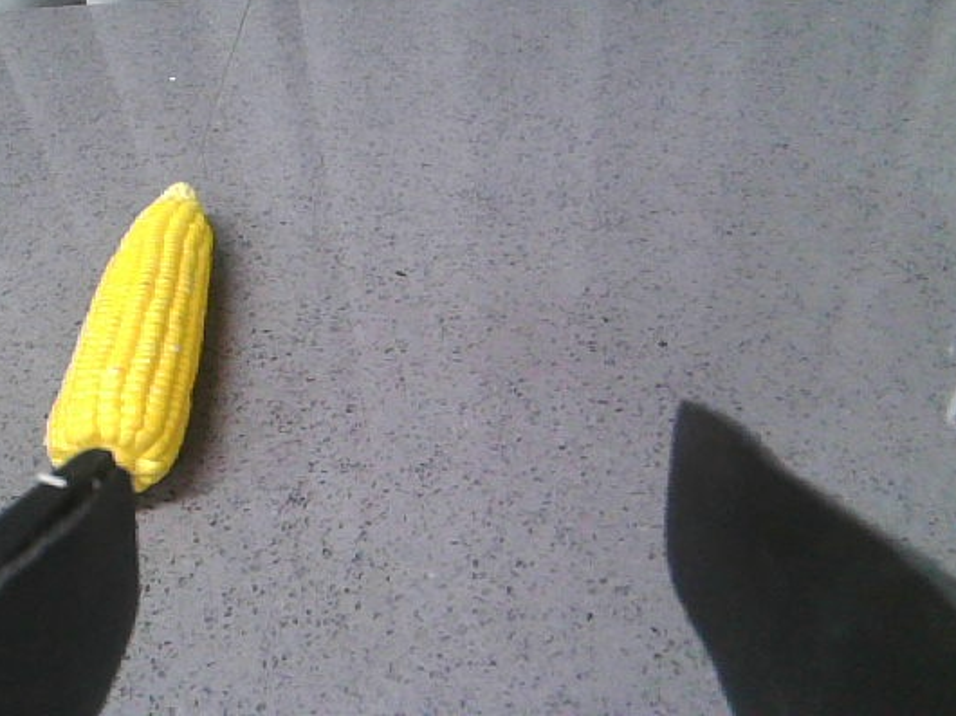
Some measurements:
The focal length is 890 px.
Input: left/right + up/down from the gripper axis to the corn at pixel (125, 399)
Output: 10.0 centimetres to the left, 8.9 centimetres down
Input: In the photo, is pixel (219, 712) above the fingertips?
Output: no
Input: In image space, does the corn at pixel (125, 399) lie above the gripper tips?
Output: yes
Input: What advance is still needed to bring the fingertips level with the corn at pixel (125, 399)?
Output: 18.7 centimetres
